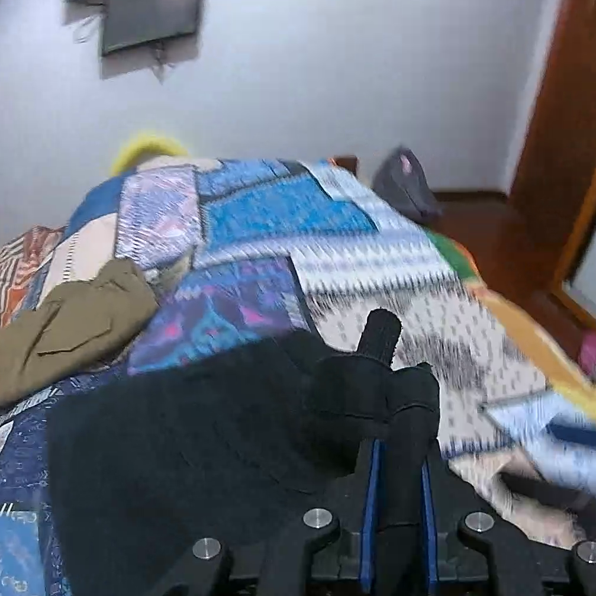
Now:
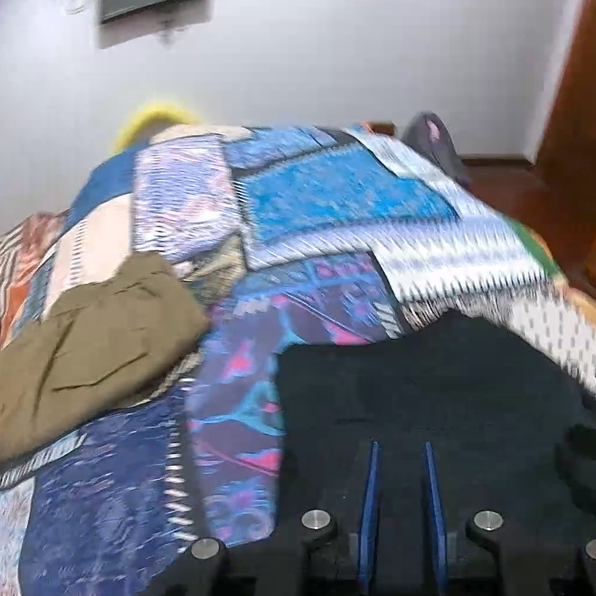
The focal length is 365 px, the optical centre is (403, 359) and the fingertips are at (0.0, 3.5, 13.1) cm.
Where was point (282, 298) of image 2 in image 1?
[210, 288]
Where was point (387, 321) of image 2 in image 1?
[291, 308]
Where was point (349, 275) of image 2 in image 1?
[266, 273]
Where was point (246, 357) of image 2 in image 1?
[176, 327]
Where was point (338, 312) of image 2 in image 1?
[251, 300]
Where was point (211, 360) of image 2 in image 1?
[152, 329]
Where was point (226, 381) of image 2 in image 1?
[159, 343]
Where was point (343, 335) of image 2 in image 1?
[253, 316]
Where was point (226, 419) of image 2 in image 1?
[153, 368]
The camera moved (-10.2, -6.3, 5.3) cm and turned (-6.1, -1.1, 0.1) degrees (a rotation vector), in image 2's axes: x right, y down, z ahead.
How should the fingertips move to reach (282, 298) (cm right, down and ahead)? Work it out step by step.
In image 1: (210, 288)
Lens distortion: too large to triangulate
Depth by eye ≈ 30.0 cm
Right of the camera ≈ -10.5 cm
Down from the camera ≈ -5.3 cm
Offset = (right, down, depth) - fingertips = (-10.5, -5.3, 30.0) - (0.0, 3.5, 13.1) = (-10.5, -8.8, 16.9) cm
If I closed now, would that point be between the fingertips? no
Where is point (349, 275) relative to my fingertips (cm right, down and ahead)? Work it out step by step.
In image 1: (266, 273)
Lens distortion: too large to triangulate
Depth by eye ≈ 33.5 cm
Right of the camera ≈ -5.1 cm
Down from the camera ≈ -7.9 cm
Offset = (right, down, depth) - fingertips = (-5.1, -7.9, 33.5) - (0.0, 3.5, 13.1) = (-5.1, -11.4, 20.4) cm
If I closed now, would that point be between the fingertips? no
